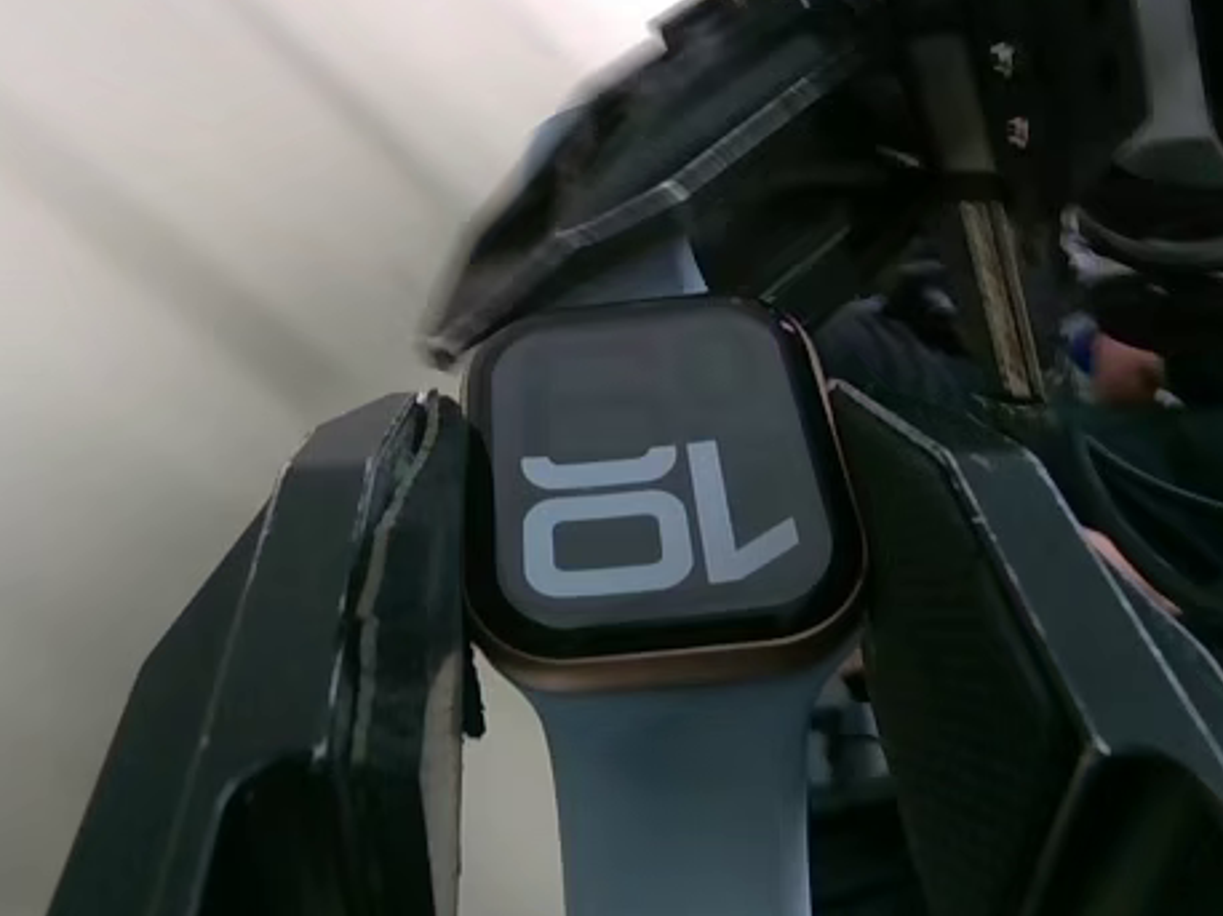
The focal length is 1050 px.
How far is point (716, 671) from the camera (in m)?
0.082
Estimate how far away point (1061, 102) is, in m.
0.127
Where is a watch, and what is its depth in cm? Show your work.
Location: (666, 538)
Endpoints: (479, 643), (850, 643)
Size in the image = 850 − 479 = 371 px
Real size ≈ 2.9 cm
Distance from the camera = focal length × real size / size in the image = 1050 × 2.9 / 371 = 8.2 cm
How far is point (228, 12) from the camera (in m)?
0.236
